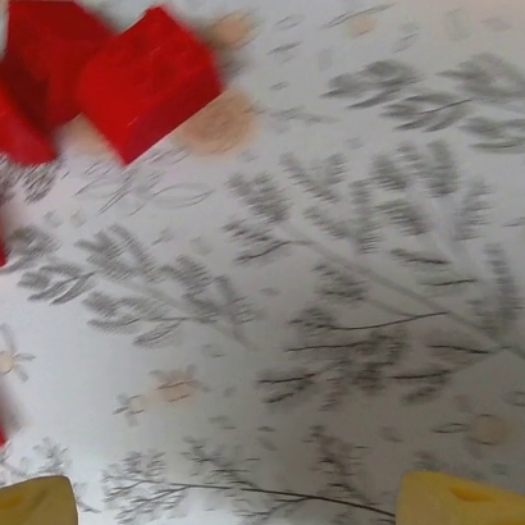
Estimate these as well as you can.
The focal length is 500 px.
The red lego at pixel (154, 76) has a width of 0.047 m.
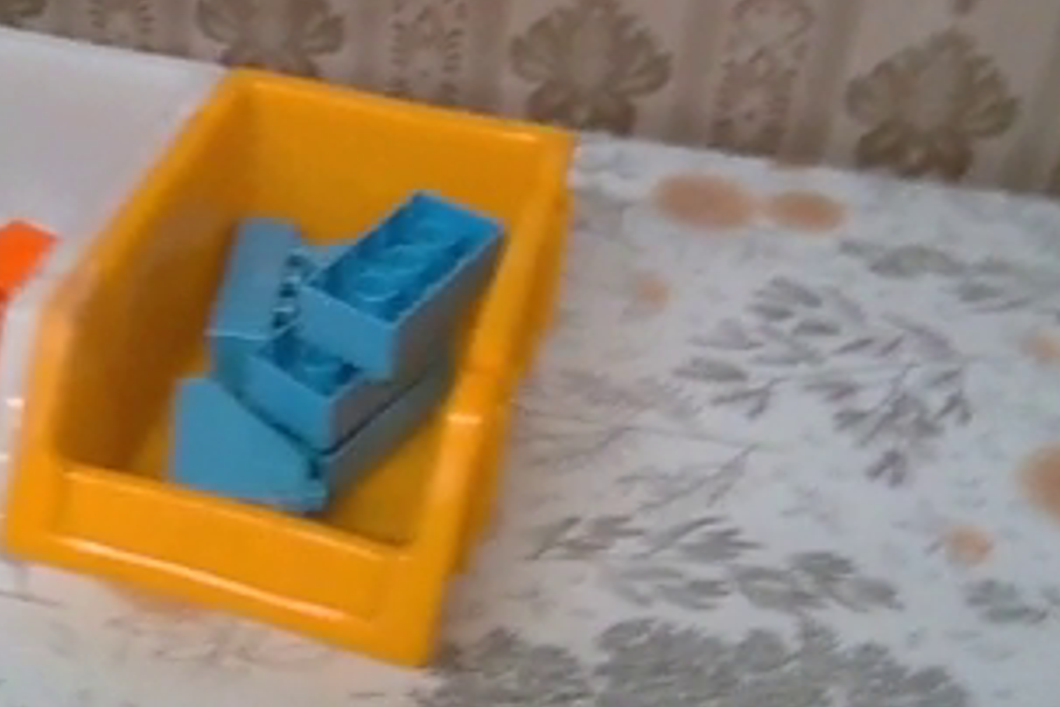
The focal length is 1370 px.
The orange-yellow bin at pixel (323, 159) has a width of 0.123 m.
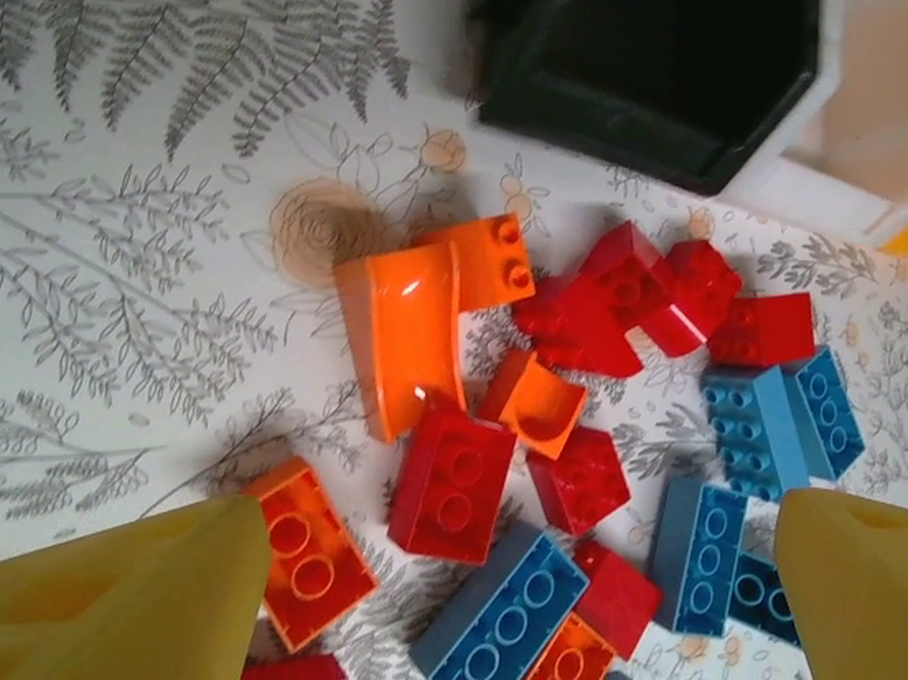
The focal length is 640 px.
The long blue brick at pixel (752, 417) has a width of 0.036 m.
